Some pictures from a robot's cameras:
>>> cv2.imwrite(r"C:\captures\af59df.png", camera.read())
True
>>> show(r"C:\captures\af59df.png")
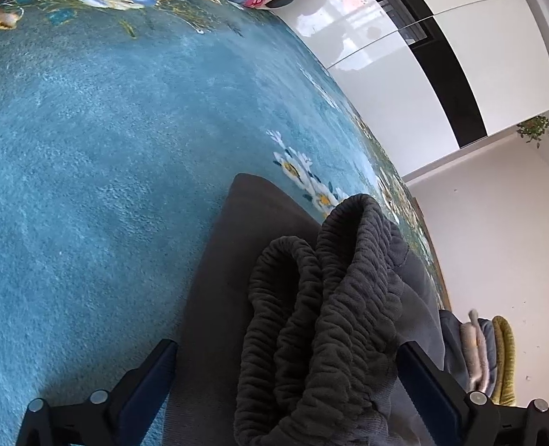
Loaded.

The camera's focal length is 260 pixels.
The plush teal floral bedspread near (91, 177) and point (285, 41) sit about 36.3 in from each other.
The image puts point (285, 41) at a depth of 30.4 in.
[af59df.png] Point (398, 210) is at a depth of 30.5 in.
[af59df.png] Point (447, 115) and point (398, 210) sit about 49.9 in from each other.
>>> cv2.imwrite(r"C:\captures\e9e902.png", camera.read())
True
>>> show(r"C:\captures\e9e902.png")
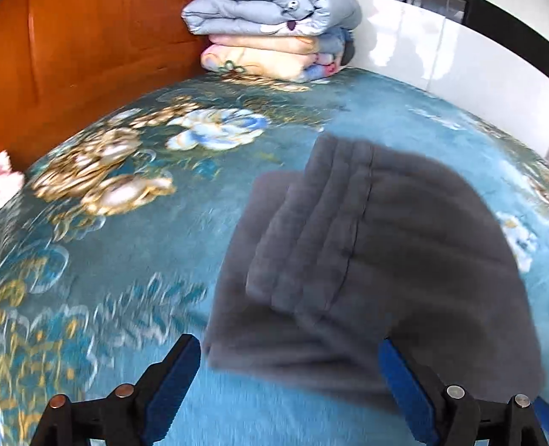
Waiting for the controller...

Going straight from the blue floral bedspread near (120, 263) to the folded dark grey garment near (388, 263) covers 8.0 in.
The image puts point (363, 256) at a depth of 4.8 in.
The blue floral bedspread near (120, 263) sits 7.7 in from the camera.
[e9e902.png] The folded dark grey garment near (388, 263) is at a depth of 4.7 in.
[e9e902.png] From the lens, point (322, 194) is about 5.6 in away.
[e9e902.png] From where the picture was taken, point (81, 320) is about 5.8 in away.
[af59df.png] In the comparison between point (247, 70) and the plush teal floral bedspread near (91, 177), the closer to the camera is the plush teal floral bedspread near (91, 177).
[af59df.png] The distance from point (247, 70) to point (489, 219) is 111.8 in.
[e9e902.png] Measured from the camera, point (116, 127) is 17.2 in away.
